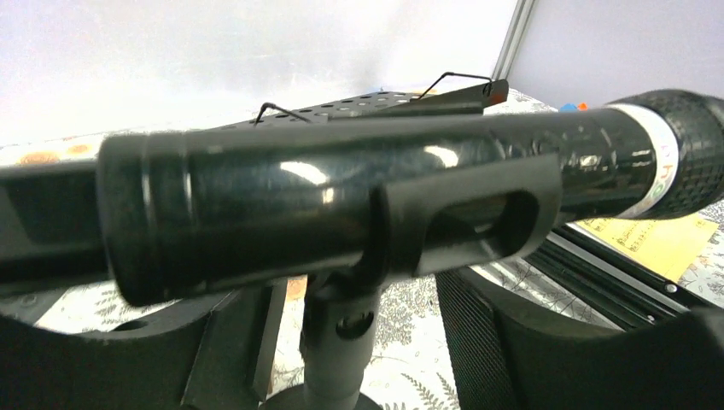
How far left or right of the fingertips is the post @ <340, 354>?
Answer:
left by 0.5 cm
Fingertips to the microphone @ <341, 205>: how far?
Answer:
8.5 cm
